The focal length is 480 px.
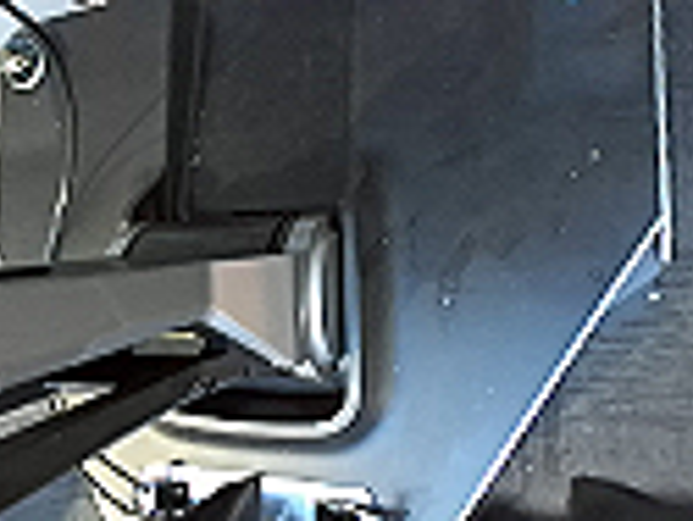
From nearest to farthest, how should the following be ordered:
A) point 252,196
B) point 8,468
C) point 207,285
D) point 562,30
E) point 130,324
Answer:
1. point 8,468
2. point 130,324
3. point 207,285
4. point 562,30
5. point 252,196

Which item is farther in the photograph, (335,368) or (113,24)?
(113,24)

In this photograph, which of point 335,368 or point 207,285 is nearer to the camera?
point 207,285

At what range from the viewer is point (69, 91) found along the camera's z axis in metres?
0.51

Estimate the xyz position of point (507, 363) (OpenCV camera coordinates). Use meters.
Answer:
(0.126, 0.081, 0.381)

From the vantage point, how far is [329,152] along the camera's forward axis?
460 mm

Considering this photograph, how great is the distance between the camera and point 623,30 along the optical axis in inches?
14.54

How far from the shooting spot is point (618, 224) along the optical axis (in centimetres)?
36.5

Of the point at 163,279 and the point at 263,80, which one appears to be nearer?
the point at 163,279

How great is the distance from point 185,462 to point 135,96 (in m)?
0.36

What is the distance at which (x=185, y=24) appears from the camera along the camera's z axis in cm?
50.3

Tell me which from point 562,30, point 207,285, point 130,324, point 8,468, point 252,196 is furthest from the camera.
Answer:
point 252,196

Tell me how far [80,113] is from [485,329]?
1.518ft

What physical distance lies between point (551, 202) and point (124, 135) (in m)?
0.41

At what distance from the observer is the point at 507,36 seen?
394mm

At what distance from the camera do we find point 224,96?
50.3 cm

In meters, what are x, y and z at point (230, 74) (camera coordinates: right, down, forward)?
(-0.121, -0.194, 0.505)

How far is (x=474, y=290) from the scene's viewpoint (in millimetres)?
390

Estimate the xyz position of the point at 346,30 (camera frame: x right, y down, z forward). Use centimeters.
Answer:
(0.0, -22.5, 47.5)

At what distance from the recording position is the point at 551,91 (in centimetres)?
38.2

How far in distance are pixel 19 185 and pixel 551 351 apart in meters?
0.56

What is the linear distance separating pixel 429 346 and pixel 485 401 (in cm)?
6.1

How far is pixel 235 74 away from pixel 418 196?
0.800 feet
